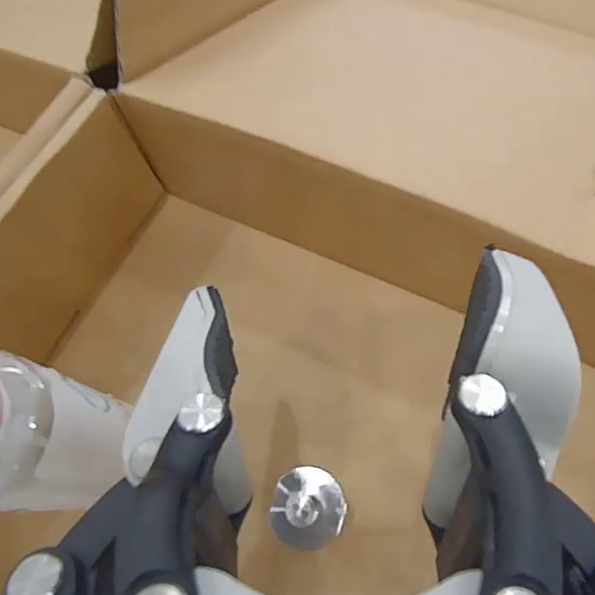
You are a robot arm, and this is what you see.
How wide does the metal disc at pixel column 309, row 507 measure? 2.3 centimetres
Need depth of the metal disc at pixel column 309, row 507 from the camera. 14.6 centimetres
